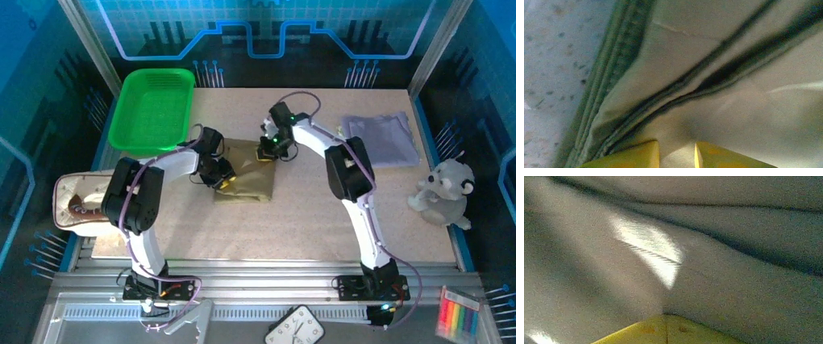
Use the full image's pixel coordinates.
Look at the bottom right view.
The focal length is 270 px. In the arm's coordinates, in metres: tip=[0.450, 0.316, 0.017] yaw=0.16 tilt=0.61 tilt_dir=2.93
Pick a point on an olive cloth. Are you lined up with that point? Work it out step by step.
Olive cloth: at (581, 254)
Where the gripper would land if lowered straight down: (668, 328)
Offset right in the image ≈ -0.045 m
Offset up in the image ≈ 0.019 m
Image right, in the arm's axes = (cos(yaw), sin(yaw)) = (cos(0.16), sin(0.16)) = (0.987, 0.159)
Image up, in the arm's axes = (-sin(yaw), cos(yaw)) = (-0.159, 0.987)
Move = offset right × image right + offset up × image up = -0.045 × (0.987, 0.159) + 0.019 × (-0.159, 0.987) = (-0.047, 0.012) m
Goal = tip + move = (0.450, 0.316) + (-0.047, 0.012) = (0.403, 0.328) m
Distance to move = √((-0.047)² + 0.012²) = 0.049 m
Lined up (within 0.02 m)? 0.049 ≥ 0.02, so no
